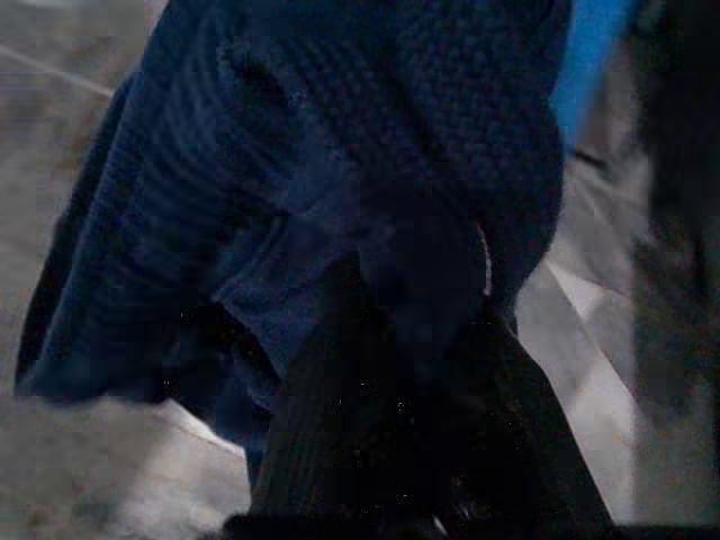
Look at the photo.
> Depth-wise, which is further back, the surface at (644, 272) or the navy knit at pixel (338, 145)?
The surface at (644, 272).
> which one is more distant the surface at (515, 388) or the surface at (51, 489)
The surface at (51, 489).
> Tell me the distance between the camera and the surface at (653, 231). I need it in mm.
Roughly 1015 mm.
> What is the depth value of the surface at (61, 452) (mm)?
Roughly 637 mm.
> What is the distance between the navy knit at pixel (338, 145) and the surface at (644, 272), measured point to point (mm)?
Roughly 1076 mm.
